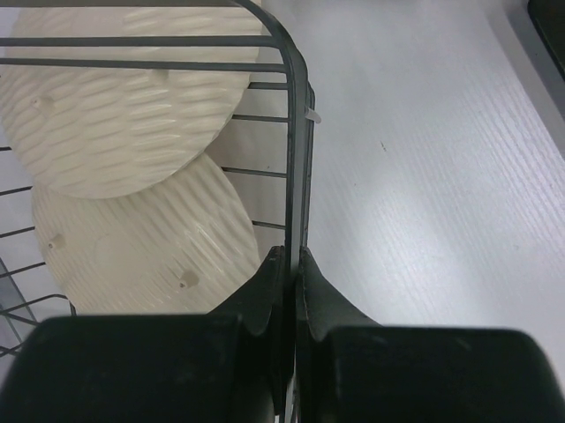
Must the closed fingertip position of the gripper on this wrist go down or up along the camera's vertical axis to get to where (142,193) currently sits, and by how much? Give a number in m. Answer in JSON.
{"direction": "up", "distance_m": 0.030}

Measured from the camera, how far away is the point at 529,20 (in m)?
0.219

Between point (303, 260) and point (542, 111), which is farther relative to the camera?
point (542, 111)

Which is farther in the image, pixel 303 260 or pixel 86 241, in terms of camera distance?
pixel 86 241

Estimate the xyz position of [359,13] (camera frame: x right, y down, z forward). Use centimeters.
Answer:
(5.1, -13.8, 23.8)

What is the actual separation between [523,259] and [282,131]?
0.195 metres

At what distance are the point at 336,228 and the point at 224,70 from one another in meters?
0.140

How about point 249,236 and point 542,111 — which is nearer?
point 249,236

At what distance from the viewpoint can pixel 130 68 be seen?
0.182m

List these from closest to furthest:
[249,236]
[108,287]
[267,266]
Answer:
[267,266]
[249,236]
[108,287]

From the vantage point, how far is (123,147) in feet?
0.616

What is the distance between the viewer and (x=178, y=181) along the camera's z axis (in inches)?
7.57

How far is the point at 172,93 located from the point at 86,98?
51mm

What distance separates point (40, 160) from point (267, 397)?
20.7 cm

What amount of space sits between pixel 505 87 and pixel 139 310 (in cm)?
28.0

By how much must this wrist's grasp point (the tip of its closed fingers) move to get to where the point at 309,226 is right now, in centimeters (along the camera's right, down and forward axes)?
(1.6, -0.8, 11.6)

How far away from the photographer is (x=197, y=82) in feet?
0.582

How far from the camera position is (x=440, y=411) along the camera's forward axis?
0.093ft

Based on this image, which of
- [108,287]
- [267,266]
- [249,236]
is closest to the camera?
[267,266]

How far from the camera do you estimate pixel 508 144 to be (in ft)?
0.761

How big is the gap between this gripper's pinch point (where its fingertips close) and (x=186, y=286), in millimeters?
84

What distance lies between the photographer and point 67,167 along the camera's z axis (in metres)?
0.197

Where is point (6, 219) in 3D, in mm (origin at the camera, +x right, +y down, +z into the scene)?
(-259, 7, 315)

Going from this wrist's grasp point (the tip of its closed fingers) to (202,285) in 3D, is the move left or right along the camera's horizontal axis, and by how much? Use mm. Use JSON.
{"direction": "left", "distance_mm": 50}

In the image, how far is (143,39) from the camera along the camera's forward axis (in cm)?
18.1

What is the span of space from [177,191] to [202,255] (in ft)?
0.127

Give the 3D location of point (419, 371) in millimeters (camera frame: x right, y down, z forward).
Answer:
(12, 14, 30)
